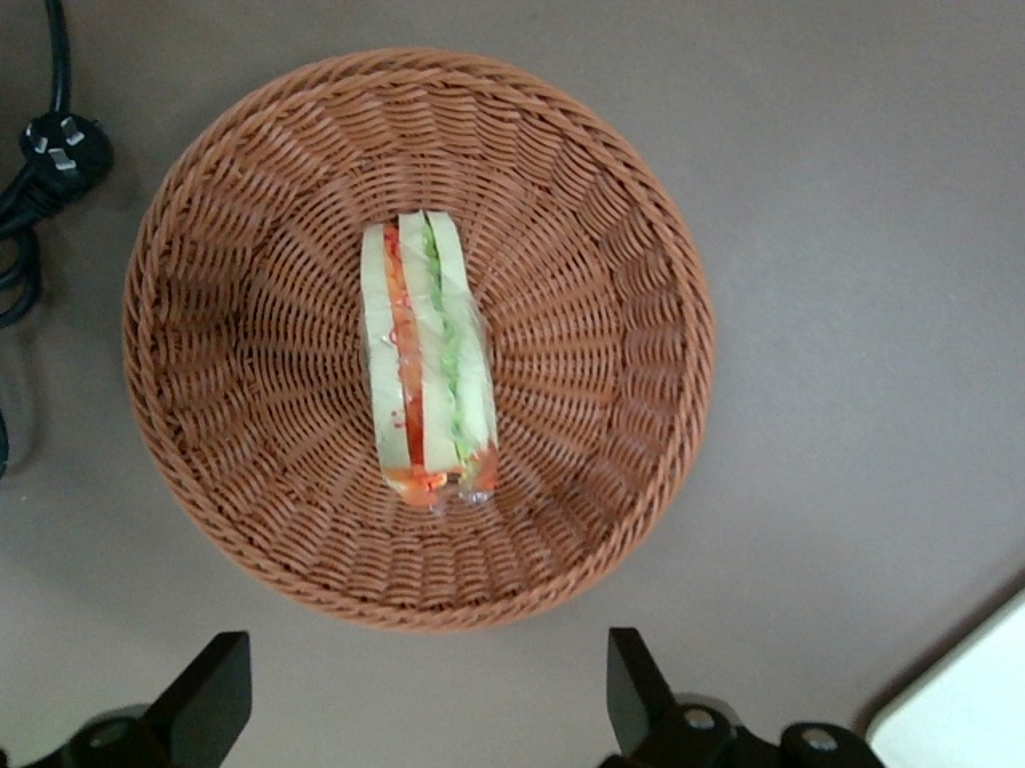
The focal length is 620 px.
Q: Suppose the sandwich exactly fills one box and the basket at (641, 210) exactly fills another. Which box holds the basket at (641, 210), the smaller box or the bigger box?
A: the smaller box B: the bigger box
A: B
Q: Suppose a drawer is sized exactly for the basket at (641, 210). Could the sandwich go in it?
A: yes B: no
A: A
